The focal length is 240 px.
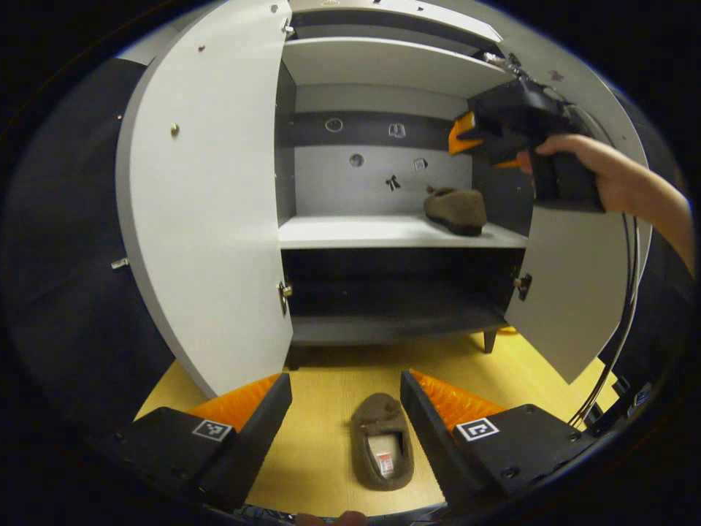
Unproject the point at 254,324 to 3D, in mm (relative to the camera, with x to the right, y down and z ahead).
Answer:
(-112, 82, 248)

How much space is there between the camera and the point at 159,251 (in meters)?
0.100

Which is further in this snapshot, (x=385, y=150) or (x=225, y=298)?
(x=385, y=150)

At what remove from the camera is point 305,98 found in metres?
0.471

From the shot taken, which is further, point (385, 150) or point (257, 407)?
point (385, 150)

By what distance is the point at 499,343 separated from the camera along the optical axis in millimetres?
502

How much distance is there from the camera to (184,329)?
0.121 meters

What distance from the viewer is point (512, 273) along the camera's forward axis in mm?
404

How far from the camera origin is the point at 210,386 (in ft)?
0.451

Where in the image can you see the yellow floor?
(317, 431)

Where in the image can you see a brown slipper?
(380, 446)

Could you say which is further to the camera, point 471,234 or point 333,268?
point 333,268

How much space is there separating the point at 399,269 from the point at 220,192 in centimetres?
57.5

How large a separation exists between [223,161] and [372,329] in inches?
15.76

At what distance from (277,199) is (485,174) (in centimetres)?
51.0

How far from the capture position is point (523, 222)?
37.3 centimetres

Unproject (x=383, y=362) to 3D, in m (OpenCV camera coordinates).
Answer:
(0.079, 0.264, 0.497)

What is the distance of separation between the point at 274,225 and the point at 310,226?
127mm

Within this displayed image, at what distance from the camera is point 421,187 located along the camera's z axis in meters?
0.594
